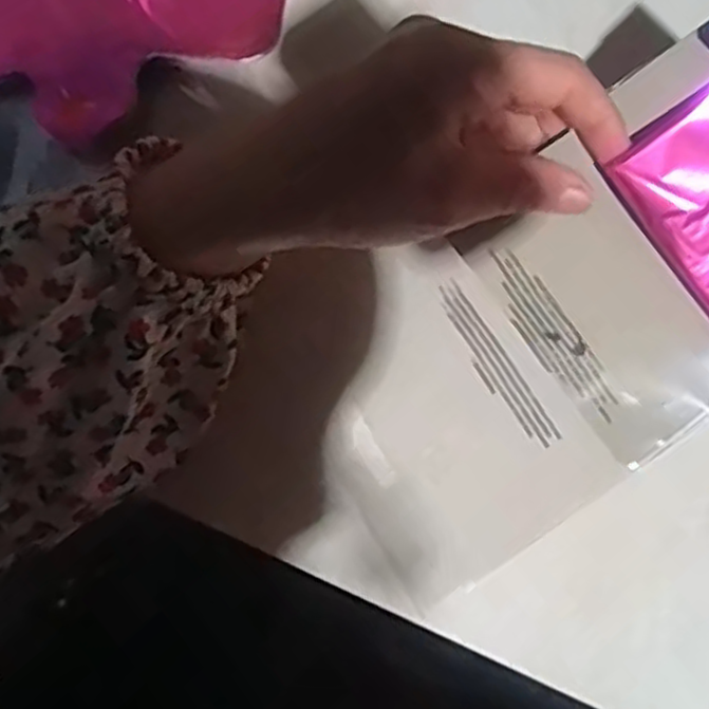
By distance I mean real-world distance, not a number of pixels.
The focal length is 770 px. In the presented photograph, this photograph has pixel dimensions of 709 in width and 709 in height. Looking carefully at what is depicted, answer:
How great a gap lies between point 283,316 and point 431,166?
0.11 meters

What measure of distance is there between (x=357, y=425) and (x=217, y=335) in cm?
6.3

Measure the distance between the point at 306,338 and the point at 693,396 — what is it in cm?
15.3

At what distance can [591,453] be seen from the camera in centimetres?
28.3

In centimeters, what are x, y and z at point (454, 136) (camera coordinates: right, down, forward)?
(3.0, -6.5, 22.3)

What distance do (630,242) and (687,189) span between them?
0.04m

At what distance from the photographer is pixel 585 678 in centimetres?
27.4

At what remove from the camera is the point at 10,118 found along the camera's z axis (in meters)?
0.35

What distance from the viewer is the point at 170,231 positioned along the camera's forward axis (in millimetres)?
237

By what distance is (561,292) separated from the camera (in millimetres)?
281

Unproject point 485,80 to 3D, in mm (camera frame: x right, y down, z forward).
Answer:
(39, -80, 216)

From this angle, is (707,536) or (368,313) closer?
(707,536)

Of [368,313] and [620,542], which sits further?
[368,313]

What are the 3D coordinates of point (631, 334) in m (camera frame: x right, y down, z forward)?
(0.104, -0.007, 0.279)

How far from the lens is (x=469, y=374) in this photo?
29.8 centimetres

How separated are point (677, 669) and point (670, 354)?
109 mm

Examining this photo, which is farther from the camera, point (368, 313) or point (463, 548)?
point (368, 313)

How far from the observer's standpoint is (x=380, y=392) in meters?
0.30

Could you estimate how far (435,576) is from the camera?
0.938 ft

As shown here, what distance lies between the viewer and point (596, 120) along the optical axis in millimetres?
236
